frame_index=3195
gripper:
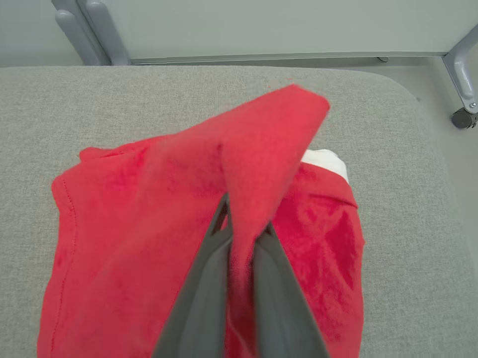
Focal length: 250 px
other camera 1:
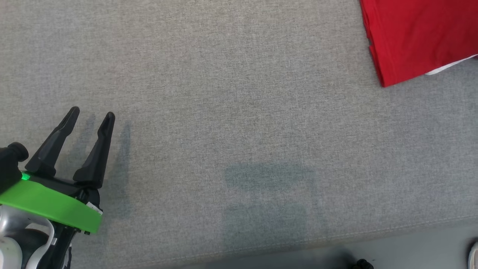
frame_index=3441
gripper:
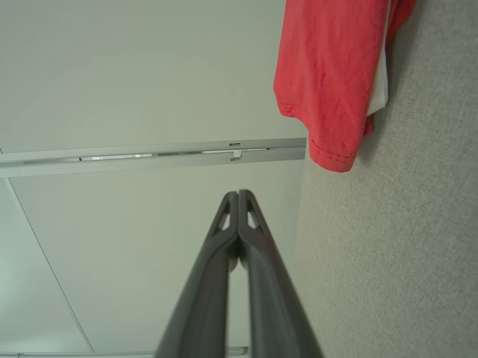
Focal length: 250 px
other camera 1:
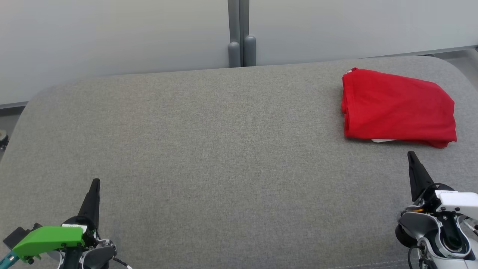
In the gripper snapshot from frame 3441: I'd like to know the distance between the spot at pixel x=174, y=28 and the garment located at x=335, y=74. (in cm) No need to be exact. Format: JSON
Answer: {"estimate_cm": 28}
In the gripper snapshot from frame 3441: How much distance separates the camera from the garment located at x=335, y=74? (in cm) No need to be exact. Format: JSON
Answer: {"estimate_cm": 17}
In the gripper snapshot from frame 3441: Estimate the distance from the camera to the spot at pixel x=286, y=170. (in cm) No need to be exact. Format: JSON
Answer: {"estimate_cm": 46}
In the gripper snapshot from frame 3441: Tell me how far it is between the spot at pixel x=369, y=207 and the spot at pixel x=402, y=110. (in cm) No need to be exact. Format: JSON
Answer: {"estimate_cm": 8}
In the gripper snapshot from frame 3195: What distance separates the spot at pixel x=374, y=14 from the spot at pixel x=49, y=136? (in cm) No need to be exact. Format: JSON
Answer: {"estimate_cm": 66}
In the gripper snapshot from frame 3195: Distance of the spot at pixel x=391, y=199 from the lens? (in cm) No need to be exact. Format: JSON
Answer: {"estimate_cm": 25}
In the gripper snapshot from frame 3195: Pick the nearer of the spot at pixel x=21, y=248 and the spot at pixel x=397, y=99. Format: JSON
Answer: {"estimate": "spot at pixel x=21, y=248"}
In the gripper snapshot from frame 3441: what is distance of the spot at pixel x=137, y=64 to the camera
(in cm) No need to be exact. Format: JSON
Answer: {"estimate_cm": 36}
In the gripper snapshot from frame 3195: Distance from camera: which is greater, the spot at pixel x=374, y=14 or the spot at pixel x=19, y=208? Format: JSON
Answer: {"estimate": "spot at pixel x=374, y=14"}
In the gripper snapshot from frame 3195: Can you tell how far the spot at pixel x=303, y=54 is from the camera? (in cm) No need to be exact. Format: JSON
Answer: {"estimate_cm": 63}
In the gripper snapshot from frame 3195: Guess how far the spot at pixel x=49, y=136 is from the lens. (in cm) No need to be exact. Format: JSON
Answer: {"estimate_cm": 23}
